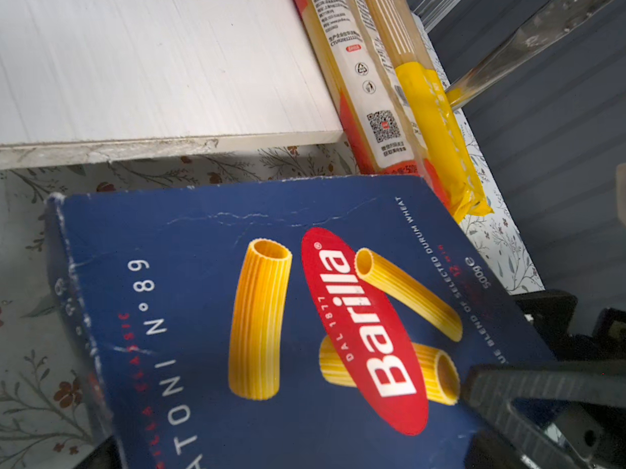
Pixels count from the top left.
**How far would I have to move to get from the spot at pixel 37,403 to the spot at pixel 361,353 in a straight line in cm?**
15.3 cm

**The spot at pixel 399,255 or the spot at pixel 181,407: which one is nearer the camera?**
The spot at pixel 181,407

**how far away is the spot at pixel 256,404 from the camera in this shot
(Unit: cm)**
10.4 cm

